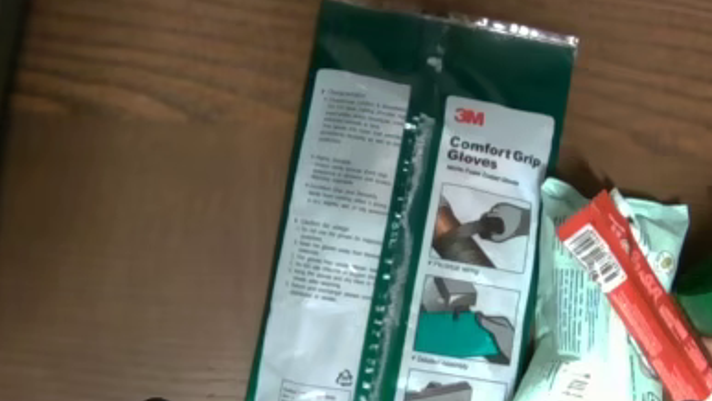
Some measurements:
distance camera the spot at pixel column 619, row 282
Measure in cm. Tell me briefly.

The spot at pixel column 619, row 282 appears at a camera distance of 27.4 centimetres.

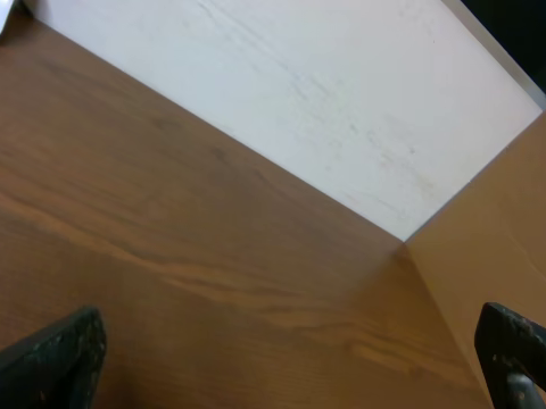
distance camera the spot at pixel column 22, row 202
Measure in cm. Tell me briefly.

The spot at pixel column 22, row 202 appears at a camera distance of 28.1 centimetres.

